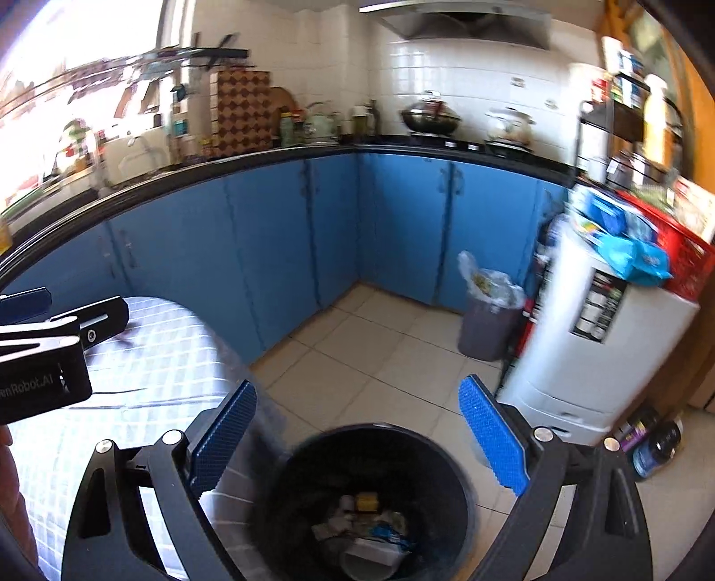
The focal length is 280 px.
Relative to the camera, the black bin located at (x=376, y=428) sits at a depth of 0.29m.
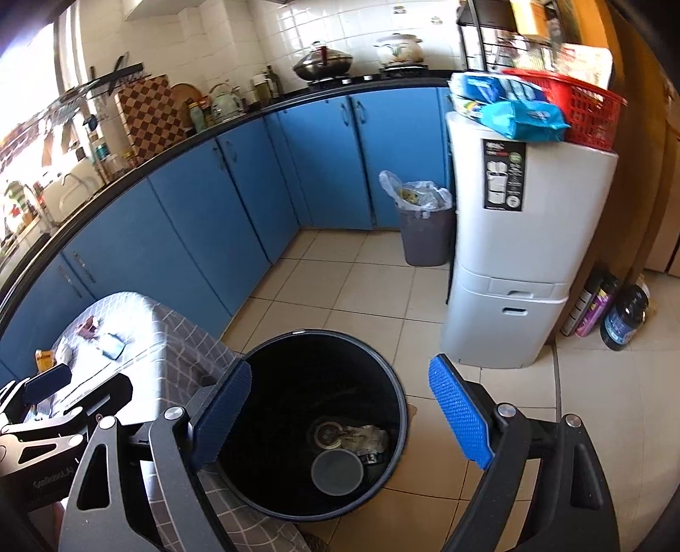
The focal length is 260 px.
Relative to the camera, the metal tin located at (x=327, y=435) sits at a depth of 0.42m.
